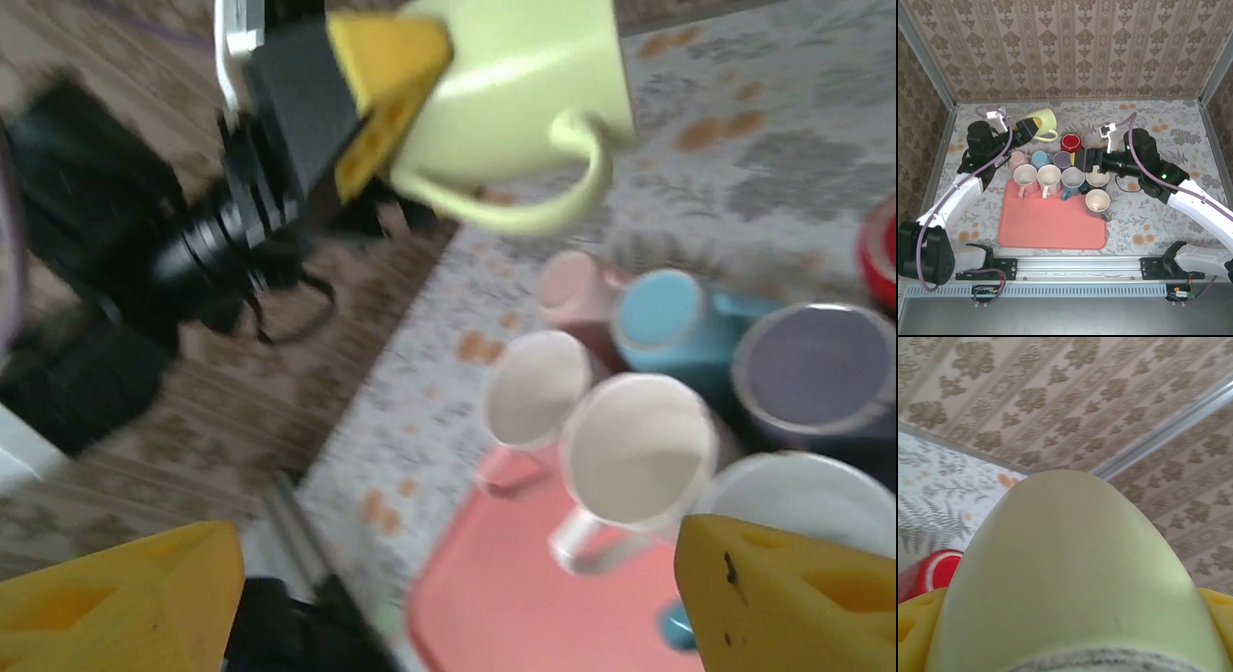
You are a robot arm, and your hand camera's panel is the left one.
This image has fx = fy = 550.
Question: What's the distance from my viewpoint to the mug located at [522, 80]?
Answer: I'd say 17.9 centimeters.

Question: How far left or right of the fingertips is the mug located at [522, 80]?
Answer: About 2.3 centimeters right.

